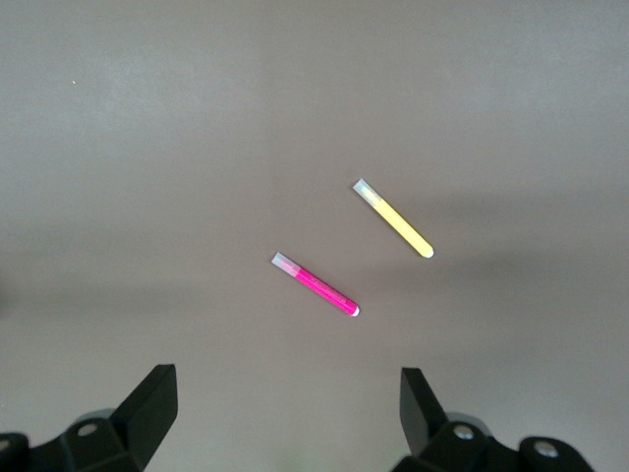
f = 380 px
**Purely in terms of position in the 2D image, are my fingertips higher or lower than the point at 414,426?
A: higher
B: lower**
A

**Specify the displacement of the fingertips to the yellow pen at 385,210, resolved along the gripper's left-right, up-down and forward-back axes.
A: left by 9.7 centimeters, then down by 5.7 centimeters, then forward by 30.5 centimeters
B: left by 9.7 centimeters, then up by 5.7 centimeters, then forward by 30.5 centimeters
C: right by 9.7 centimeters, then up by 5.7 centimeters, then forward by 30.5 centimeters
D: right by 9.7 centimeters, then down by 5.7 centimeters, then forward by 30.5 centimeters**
C

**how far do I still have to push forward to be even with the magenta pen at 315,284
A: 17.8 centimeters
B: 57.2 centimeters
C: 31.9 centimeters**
C

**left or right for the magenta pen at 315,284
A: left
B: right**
B

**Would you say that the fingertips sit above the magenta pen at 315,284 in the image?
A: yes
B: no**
B

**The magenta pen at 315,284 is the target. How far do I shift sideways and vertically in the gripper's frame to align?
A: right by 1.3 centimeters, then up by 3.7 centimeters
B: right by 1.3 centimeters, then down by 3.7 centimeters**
B

